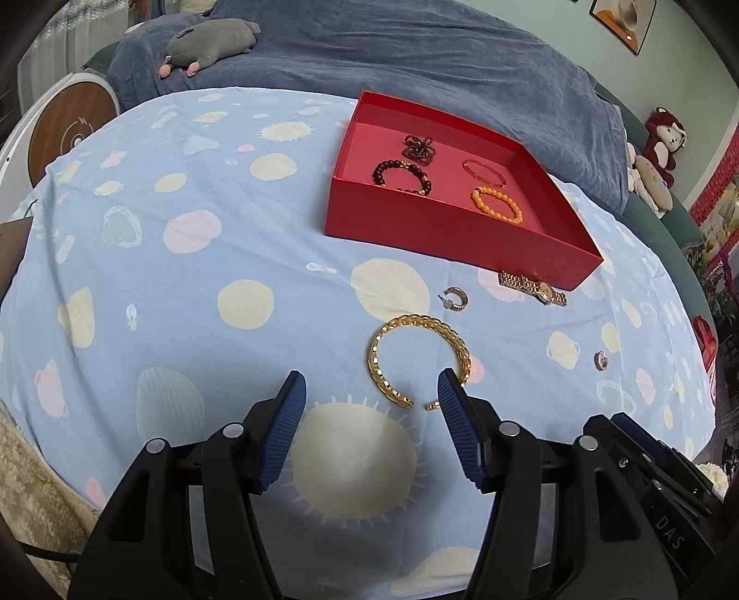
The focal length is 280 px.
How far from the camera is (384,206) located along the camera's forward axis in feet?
0.566

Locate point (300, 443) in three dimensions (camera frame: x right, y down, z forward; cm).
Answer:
(-3.3, 6.7, 11.8)

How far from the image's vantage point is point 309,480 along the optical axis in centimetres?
10.9

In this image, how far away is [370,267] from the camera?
18.8 centimetres

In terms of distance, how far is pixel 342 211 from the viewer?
0.582 feet

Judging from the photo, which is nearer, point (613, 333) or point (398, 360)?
point (398, 360)

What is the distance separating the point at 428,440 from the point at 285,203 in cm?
19.2

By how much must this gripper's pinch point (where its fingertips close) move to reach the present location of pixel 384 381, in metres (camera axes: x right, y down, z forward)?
(0.008, 0.007, 0.012)

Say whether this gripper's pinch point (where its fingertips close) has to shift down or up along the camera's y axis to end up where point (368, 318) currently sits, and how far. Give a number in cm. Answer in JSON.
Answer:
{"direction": "up", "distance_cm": 2.4}

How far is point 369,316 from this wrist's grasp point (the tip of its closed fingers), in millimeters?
44

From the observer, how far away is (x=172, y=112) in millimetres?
291

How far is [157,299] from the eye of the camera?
0.454 ft

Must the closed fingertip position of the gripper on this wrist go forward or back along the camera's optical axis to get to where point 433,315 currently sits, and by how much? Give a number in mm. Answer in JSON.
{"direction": "forward", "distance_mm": 47}

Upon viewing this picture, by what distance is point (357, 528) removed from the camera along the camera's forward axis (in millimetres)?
99

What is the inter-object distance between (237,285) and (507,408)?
0.180 meters

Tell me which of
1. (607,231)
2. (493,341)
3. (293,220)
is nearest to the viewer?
(493,341)

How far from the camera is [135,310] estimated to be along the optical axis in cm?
13.0

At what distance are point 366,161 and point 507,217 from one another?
16.0 cm

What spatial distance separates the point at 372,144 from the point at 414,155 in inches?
1.95

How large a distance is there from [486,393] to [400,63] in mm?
1241

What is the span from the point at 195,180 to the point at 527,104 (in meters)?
1.340

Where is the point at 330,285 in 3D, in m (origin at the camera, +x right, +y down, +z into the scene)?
(-0.024, -0.009, 0.173)

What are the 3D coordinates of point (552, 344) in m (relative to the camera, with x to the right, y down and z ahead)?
(0.141, 0.035, 0.186)

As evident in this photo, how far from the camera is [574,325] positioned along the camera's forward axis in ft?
0.673

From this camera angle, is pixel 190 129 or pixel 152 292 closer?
pixel 152 292

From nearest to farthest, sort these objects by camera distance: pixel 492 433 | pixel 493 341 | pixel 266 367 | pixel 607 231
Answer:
pixel 492 433
pixel 266 367
pixel 493 341
pixel 607 231

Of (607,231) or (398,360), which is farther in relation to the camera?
(607,231)
